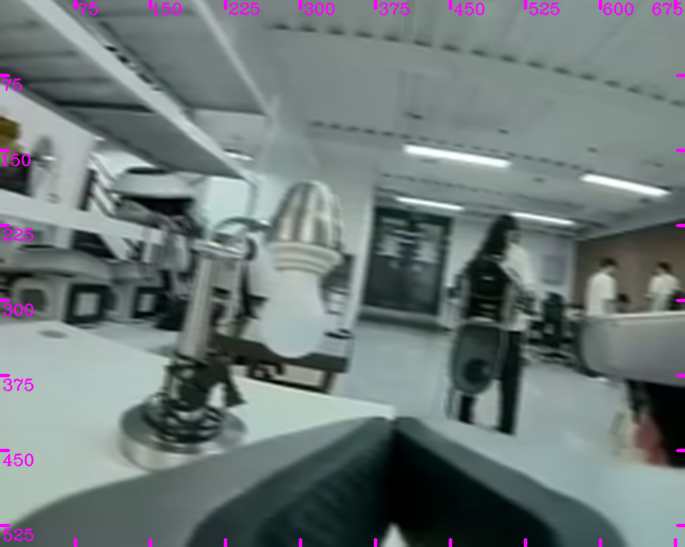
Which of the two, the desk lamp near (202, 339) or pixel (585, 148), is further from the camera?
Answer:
Seen from the camera, of the desk lamp near (202, 339) and pixel (585, 148) the further one is pixel (585, 148).
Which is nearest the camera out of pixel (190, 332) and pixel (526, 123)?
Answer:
In the comparison between pixel (190, 332) and pixel (526, 123), the closer to the camera is pixel (190, 332).
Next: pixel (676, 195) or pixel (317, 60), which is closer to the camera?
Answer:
In the comparison between pixel (676, 195) and pixel (317, 60), the closer to the camera is pixel (317, 60).
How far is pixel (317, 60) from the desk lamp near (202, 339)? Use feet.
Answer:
Pixel (317, 60) and the desk lamp near (202, 339) sit about 10.7 feet from each other.
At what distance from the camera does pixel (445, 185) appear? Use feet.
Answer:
The camera sees pixel (445, 185) at a depth of 14.8 feet.
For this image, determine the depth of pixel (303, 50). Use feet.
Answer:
Pixel (303, 50) is at a depth of 8.9 feet.
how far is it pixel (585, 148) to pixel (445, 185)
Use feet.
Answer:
A straight line from pixel (585, 148) to pixel (445, 185) would be 5.8 feet long.
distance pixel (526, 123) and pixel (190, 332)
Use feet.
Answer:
The estimated distance from pixel (190, 332) to pixel (526, 123) is 13.0 feet.
